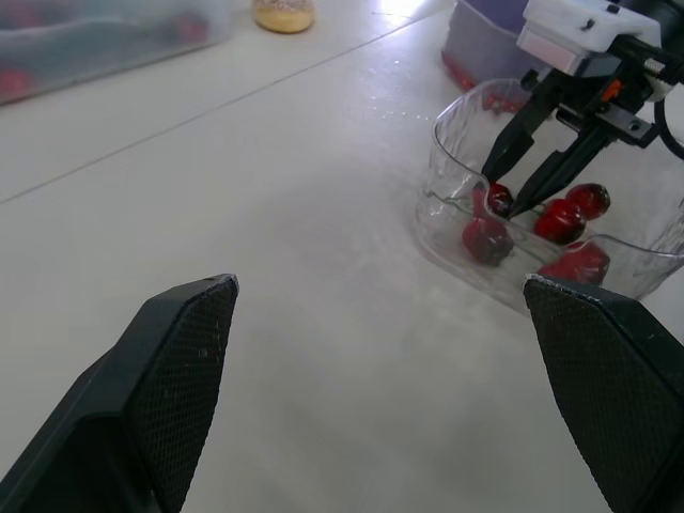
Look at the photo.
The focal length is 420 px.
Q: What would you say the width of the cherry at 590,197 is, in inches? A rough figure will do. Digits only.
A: 1
